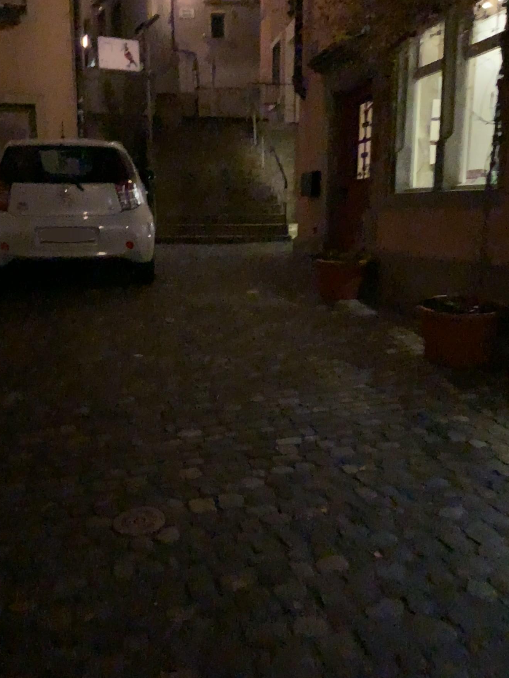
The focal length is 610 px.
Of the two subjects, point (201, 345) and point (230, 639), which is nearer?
point (230, 639)

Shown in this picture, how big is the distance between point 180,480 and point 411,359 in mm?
2017

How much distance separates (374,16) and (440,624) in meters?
3.88

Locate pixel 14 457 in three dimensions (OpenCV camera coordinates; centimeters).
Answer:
(-106, 52, 271)

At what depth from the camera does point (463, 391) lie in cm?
344

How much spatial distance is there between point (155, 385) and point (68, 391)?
48 centimetres

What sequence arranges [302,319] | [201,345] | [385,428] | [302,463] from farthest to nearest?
[302,319] → [201,345] → [385,428] → [302,463]

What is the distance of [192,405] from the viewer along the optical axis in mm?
3249

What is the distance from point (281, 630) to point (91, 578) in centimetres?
63

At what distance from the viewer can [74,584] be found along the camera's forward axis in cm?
191

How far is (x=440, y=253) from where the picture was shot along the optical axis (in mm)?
4712

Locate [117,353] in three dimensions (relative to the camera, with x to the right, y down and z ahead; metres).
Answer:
(-0.91, 0.10, 4.08)

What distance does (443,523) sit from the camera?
2.20 metres

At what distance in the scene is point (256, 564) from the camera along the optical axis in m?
2.00

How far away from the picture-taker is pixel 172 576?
1.95 meters

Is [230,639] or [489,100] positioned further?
[489,100]

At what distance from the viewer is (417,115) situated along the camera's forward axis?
16.2 ft

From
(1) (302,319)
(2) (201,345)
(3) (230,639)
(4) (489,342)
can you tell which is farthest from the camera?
(1) (302,319)

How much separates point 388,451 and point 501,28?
9.12 feet

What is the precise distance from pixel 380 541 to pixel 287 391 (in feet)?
4.61

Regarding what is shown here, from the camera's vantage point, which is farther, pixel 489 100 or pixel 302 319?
pixel 302 319

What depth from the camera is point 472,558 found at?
6.60 ft

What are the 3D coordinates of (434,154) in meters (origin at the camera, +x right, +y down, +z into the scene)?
(1.39, -1.42, 4.74)
